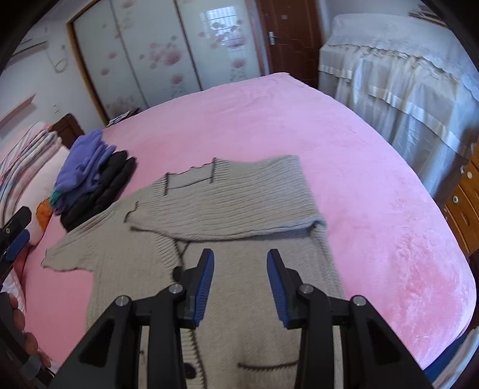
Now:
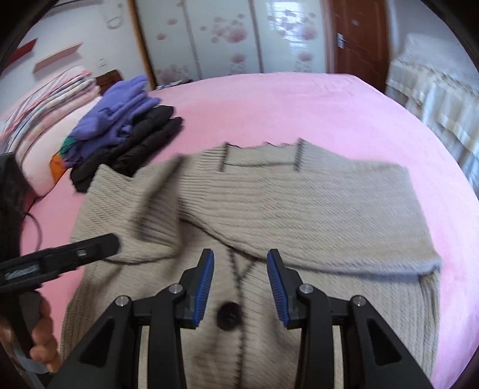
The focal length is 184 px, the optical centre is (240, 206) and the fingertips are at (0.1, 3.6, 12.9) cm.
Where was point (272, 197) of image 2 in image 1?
[197, 204]
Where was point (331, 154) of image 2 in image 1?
[235, 164]
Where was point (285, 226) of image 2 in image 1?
[204, 219]
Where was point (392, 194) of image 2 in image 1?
[280, 180]
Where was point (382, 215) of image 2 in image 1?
[270, 197]
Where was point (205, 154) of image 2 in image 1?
[154, 185]
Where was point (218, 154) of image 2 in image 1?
[162, 183]
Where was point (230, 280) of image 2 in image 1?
[176, 258]
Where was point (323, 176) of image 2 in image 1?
[229, 181]
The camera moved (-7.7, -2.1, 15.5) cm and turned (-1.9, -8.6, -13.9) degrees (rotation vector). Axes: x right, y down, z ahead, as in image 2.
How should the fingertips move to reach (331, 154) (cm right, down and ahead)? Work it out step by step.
Match in image 1: (235, 164)
Lens distortion: too large to triangulate
Depth by eye ≈ 29.5 cm
Right of the camera ≈ 16.6 cm
Down from the camera ≈ -9.4 cm
From the fingertips = (right, down, depth) - fingertips = (16.6, -9.4, 29.5) - (0.1, 3.6, 12.9) = (16.5, -13.0, 16.6) cm
Between the fingers? no
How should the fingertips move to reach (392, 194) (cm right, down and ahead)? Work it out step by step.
Match in image 1: (280, 180)
Lens distortion: too large to triangulate
Depth by eye ≈ 21.5 cm
Right of the camera ≈ 23.7 cm
Down from the camera ≈ -1.8 cm
From the fingertips = (right, down, depth) - fingertips = (23.7, -1.8, 21.5) - (0.1, 3.6, 12.9) = (23.6, -5.4, 8.6) cm
Between the fingers? no
